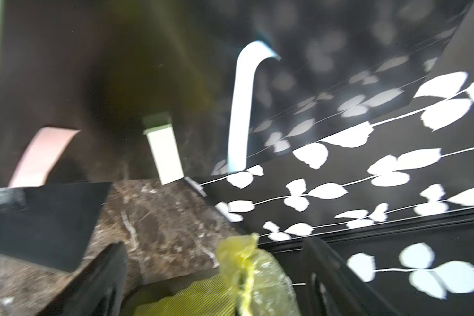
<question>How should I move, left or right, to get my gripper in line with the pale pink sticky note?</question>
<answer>left</answer>
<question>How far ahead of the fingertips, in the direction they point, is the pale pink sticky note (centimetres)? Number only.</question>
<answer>6.8</answer>
